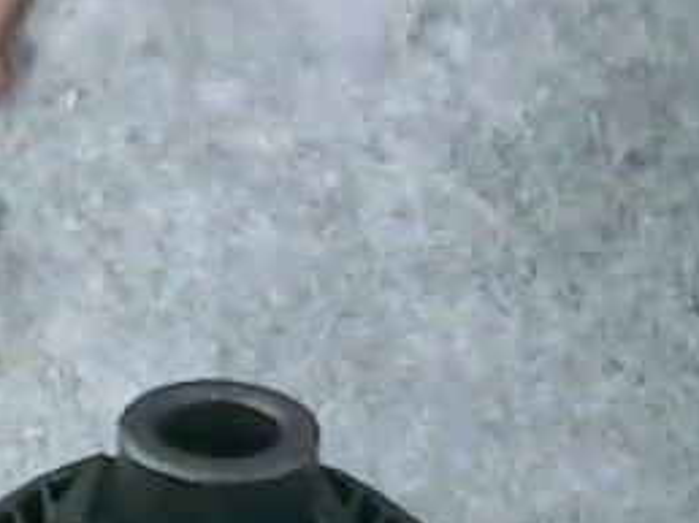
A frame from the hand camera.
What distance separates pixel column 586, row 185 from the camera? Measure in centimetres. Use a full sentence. Pixel column 586, row 185 appears at a camera distance of 25.7 centimetres.
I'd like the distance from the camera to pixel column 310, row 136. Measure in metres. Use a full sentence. The distance between the lens and pixel column 310, row 136 is 0.267 metres.
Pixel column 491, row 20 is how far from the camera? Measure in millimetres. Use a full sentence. The camera is separated from pixel column 491, row 20 by 265 millimetres.
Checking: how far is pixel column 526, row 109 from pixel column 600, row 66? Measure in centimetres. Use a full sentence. The actual distance between pixel column 526, row 109 and pixel column 600, row 66 is close to 1.7 centimetres.
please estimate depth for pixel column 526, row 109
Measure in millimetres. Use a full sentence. Pixel column 526, row 109 is at a depth of 261 millimetres.
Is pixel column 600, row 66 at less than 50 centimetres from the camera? yes
